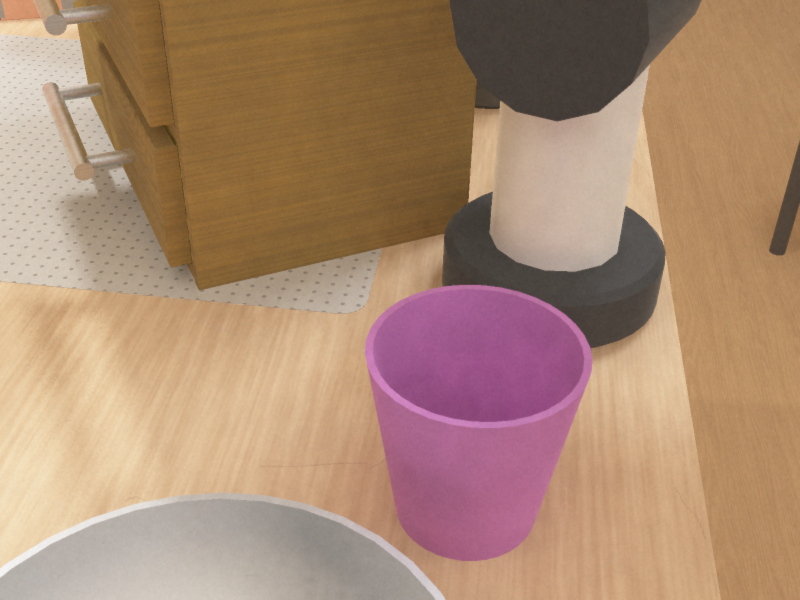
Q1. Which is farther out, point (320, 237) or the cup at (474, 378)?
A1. point (320, 237)

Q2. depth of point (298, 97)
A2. 505 mm

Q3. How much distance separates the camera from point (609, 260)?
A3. 512 mm

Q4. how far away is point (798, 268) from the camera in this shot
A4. 1719 mm

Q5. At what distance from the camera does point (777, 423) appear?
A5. 1399 mm

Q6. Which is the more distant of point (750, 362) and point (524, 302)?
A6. point (750, 362)

